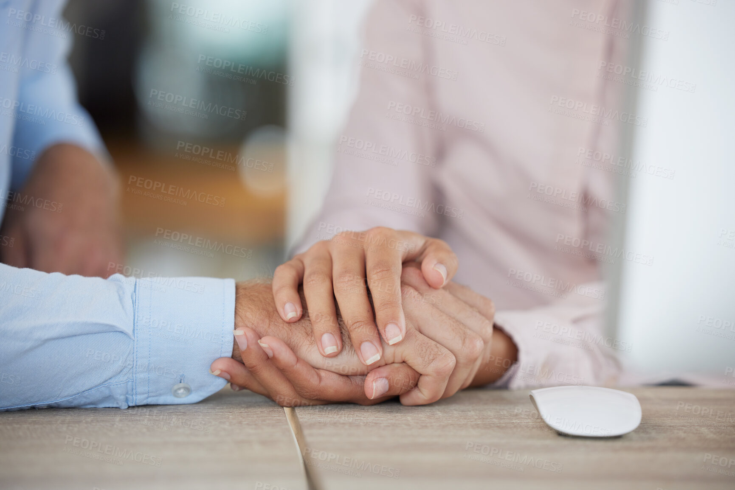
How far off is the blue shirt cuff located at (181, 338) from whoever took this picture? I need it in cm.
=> It's about 48.0 centimeters away.
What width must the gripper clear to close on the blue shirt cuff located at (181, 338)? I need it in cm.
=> Somewhere near 9.6 centimeters.
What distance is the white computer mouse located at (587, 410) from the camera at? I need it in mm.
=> The camera is 431 millimeters from the white computer mouse located at (587, 410).
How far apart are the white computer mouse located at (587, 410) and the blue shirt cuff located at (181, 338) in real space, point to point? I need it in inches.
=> ~11.3 inches
